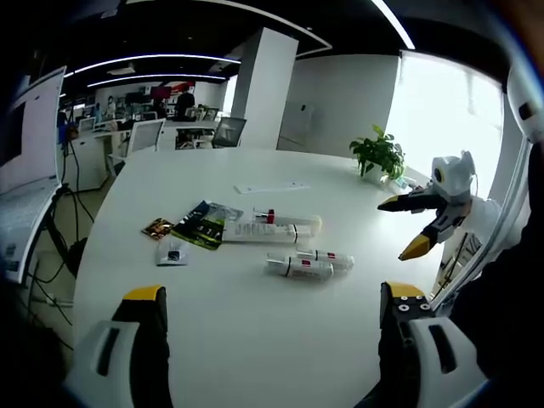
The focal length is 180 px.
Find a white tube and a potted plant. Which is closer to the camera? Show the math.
White tube: at (236, 231), depth ≈ 36.1 cm
Potted plant: at (380, 156), depth ≈ 91.1 cm
Depths: 36.1 < 91.1
Closer to the camera: white tube
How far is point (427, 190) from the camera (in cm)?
24.6
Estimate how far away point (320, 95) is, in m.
2.89
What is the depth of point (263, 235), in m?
0.36
